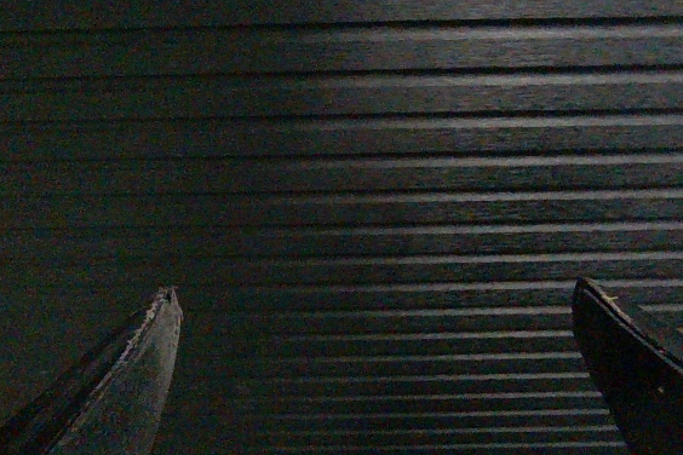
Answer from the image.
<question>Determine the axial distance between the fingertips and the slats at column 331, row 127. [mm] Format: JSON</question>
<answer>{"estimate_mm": 157}</answer>
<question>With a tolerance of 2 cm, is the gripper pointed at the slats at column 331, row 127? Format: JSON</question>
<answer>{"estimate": false}</answer>
